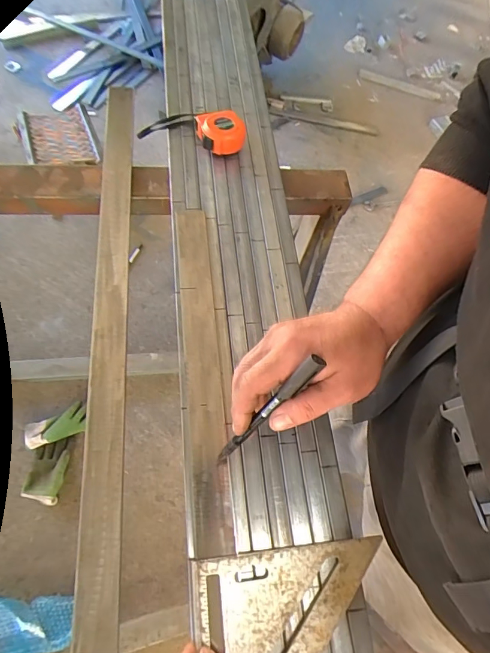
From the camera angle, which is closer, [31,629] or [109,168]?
[109,168]

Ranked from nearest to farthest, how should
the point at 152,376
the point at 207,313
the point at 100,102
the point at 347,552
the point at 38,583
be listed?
1. the point at 347,552
2. the point at 207,313
3. the point at 38,583
4. the point at 152,376
5. the point at 100,102

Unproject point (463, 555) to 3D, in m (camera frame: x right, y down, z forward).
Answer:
(0.144, 0.151, 0.268)

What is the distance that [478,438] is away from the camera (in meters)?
0.24

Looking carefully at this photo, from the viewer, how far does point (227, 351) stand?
18.33 inches

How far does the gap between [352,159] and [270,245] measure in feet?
4.85

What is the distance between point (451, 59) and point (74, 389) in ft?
7.87

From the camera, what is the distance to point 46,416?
1.24 m

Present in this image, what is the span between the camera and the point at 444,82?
2.01 metres

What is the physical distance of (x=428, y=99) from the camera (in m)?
1.96

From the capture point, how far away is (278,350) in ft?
1.08

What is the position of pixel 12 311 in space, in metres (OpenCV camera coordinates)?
(-0.757, -0.050, 1.323)

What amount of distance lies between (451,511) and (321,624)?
0.17 m

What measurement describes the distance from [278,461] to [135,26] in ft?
7.37

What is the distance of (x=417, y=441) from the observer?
0.30 metres

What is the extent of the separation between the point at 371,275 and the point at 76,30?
82.81 inches

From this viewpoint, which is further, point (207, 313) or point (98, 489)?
point (207, 313)

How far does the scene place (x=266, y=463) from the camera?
0.42 metres

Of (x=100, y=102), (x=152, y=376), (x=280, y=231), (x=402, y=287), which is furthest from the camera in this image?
(x=100, y=102)

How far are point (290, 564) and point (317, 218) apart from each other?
19.22 inches

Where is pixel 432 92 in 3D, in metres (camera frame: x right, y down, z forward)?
(0.923, -1.149, 1.998)

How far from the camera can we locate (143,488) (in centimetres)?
115.6

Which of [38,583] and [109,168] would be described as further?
[38,583]
